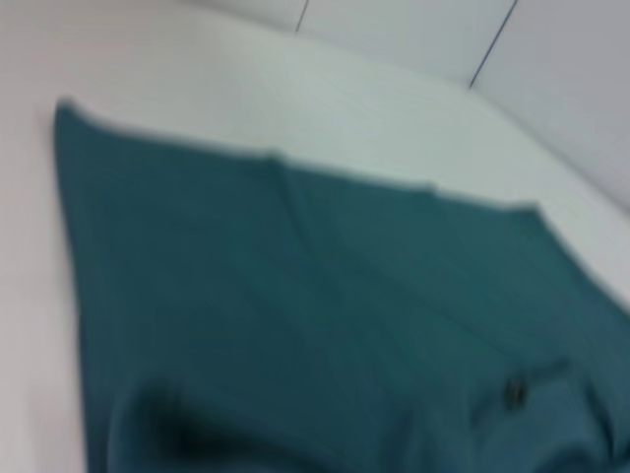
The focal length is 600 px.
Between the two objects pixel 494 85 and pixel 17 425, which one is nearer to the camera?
pixel 17 425

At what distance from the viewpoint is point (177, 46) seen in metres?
0.75

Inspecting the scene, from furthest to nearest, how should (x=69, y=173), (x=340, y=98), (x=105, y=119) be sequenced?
(x=340, y=98) → (x=105, y=119) → (x=69, y=173)

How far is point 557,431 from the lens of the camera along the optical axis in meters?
0.41

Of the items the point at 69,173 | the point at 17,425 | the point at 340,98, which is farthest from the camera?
the point at 340,98

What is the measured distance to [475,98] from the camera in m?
1.13

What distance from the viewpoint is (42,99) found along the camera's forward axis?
19.93 inches

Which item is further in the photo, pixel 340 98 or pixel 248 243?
pixel 340 98

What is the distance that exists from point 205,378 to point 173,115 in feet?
1.11

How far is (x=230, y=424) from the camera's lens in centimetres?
30.5

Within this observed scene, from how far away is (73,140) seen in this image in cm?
46.6

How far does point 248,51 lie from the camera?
0.86 meters

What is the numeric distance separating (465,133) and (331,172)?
42.5cm

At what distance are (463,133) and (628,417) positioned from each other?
588 millimetres

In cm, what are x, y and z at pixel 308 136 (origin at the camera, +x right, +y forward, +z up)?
(0.0, 69.1, 12.0)

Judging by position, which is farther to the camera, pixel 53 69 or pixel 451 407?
pixel 53 69

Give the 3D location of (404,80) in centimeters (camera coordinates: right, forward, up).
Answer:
(16.7, 105.8, 28.1)

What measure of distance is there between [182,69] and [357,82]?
33.8 cm

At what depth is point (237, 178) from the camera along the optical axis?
52.9 cm

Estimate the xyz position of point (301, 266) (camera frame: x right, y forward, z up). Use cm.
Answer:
(-0.6, 45.4, -2.0)

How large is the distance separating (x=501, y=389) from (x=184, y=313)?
230mm

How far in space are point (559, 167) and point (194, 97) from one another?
2.072ft

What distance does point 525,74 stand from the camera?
1.05m
